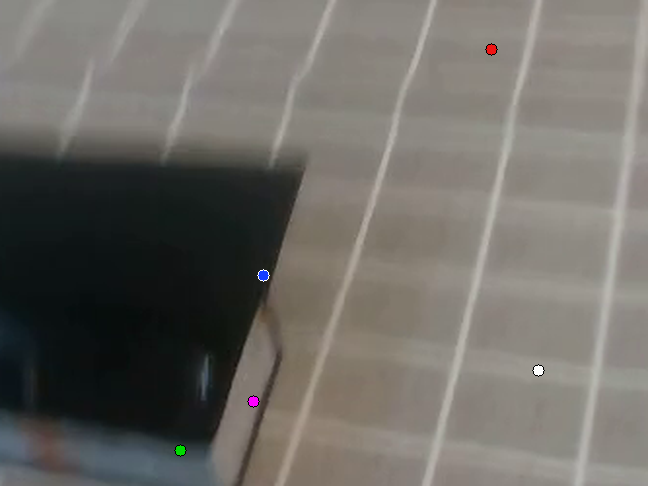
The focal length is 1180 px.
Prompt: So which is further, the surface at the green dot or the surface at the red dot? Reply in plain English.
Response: The surface at the red dot is more distant.

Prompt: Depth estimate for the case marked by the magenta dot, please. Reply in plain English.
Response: Its depth is about 418 millimetres.

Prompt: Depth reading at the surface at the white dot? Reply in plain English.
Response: Roughly 419 millimetres from the viewpoint.

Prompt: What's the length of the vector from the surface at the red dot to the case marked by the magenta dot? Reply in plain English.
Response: Close to 218 millimetres.

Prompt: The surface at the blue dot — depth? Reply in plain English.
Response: Depth: 416 millimetres.

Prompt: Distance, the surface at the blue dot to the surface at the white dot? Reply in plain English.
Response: Approximately 104 millimetres.

